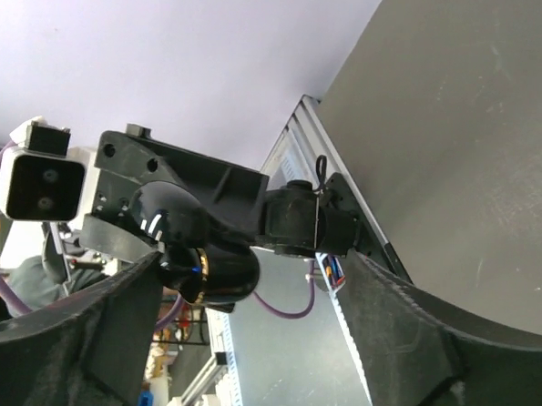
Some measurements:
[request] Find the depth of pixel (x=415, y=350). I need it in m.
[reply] 0.081 meters from the camera.
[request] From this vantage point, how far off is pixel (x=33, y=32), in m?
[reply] The camera is 0.507 meters from pixel (x=33, y=32).
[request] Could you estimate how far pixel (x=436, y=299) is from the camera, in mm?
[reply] 96 millimeters, roughly.
